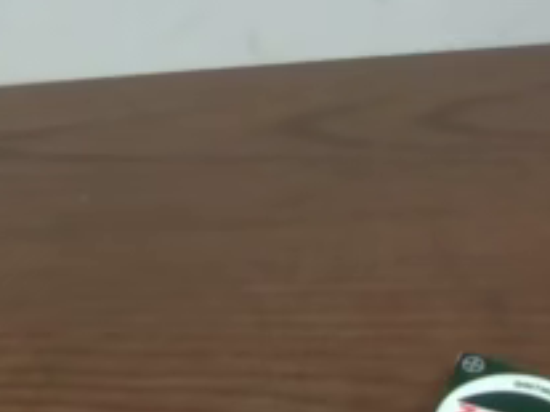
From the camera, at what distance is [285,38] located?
61.7 centimetres

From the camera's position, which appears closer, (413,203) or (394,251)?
(394,251)

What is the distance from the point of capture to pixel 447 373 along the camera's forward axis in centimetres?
34.2

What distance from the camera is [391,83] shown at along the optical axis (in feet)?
1.895

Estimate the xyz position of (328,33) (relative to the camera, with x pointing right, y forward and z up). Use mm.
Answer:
(37, 613, 122)

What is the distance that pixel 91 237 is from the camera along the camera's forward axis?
451 mm

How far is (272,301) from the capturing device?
390 millimetres

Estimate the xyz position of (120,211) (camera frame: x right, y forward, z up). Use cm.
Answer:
(-8.5, 47.0, -0.3)

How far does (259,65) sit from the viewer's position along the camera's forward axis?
0.627 meters

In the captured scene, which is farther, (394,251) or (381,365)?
(394,251)

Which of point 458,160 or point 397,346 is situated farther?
point 458,160

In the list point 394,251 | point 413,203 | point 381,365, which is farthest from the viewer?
point 413,203

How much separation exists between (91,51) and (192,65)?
75 millimetres

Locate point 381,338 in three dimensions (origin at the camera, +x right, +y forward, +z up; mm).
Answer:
(44, 362, -56)

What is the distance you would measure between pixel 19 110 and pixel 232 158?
182 millimetres

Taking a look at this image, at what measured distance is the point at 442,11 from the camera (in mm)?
599

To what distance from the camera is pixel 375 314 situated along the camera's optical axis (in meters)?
0.376

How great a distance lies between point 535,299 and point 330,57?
29.6 centimetres

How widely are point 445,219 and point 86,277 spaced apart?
0.591 ft

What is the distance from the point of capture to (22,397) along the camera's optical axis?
351 mm

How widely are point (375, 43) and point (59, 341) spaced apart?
0.336m

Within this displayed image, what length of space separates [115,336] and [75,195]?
0.136 m

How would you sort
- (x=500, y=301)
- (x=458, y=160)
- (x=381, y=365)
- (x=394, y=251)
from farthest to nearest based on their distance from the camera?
(x=458, y=160) → (x=394, y=251) → (x=500, y=301) → (x=381, y=365)
